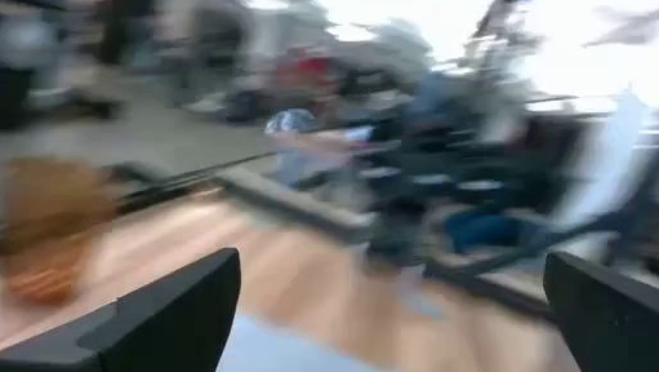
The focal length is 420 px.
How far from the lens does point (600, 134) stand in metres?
2.351

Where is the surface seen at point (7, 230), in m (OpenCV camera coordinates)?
(-0.272, 0.038, 0.372)

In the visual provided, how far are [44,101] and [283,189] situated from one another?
3594mm

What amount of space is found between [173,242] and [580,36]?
3347 mm

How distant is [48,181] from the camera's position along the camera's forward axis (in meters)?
0.398

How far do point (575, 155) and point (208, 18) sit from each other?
4.049 metres

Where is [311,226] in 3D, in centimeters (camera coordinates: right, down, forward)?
(-3.3, 7.9, 80.7)

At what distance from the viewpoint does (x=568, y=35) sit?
2.976 m

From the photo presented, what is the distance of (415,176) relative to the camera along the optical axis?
1.981 feet

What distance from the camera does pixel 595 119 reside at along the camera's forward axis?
236.8 cm

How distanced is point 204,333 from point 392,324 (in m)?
0.493

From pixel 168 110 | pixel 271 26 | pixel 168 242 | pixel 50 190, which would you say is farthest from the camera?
pixel 168 110

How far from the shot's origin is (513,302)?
0.739 metres

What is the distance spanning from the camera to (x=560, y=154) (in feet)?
7.930

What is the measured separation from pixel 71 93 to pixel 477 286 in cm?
421.9

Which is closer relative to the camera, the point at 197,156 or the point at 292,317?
the point at 292,317

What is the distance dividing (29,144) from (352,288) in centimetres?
335.2

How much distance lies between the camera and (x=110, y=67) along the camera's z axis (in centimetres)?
459.8

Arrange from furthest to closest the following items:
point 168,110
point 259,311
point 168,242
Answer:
point 168,110
point 168,242
point 259,311

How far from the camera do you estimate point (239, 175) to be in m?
0.920

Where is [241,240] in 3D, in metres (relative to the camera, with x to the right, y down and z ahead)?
(-0.132, 0.084, 0.644)

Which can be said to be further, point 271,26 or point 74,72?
point 271,26

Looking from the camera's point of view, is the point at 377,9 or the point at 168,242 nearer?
the point at 168,242
